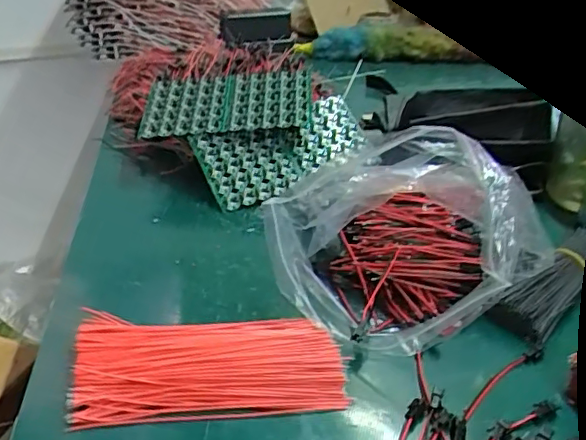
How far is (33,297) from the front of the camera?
145.0cm

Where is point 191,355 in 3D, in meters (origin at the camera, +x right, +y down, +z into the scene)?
(-0.069, 0.093, 0.397)

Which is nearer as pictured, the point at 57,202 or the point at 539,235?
the point at 539,235

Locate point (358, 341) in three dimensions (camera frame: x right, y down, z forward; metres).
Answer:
(0.047, 0.087, 0.415)

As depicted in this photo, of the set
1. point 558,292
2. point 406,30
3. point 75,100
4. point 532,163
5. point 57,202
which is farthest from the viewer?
point 57,202

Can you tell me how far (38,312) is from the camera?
142.5cm

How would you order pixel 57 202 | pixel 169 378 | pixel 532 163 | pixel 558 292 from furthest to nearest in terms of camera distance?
pixel 57 202 > pixel 532 163 > pixel 558 292 > pixel 169 378

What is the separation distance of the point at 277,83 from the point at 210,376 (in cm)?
39.5

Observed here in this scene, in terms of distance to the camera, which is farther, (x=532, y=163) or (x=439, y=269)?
(x=532, y=163)

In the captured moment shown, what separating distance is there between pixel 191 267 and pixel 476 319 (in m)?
0.343

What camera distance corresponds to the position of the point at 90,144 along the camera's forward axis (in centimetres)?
126.2

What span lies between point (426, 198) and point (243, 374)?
23.5 centimetres

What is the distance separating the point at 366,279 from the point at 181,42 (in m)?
0.795

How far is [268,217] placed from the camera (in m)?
0.585

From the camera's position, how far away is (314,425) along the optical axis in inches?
14.49

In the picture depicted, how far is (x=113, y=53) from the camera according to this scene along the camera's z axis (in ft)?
3.743

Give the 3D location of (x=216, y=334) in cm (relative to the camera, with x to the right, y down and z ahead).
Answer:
(-5.4, 8.2, 41.4)

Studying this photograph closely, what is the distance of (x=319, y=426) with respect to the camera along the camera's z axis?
366 mm

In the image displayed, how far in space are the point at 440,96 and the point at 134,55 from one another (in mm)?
698

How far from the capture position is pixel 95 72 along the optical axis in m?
1.125

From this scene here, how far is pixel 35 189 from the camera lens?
1415mm

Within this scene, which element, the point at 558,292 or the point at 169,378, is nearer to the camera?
the point at 169,378

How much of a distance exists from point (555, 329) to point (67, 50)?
3.532ft
